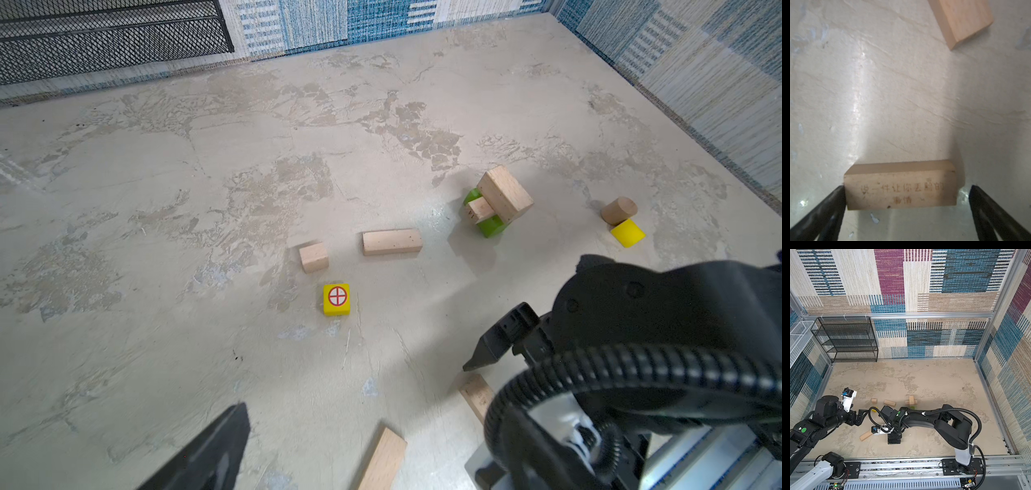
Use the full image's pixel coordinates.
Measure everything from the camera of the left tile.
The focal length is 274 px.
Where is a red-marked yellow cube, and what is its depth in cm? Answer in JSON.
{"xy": [337, 298], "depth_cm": 30.5}
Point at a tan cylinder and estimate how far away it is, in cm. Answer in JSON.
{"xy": [617, 210], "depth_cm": 39.7}
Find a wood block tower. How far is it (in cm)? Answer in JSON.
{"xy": [497, 207], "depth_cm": 33.9}
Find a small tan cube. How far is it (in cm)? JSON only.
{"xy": [315, 258], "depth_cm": 31.2}
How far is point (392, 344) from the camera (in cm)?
30.8
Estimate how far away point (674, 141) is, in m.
0.52
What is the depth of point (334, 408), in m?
0.28
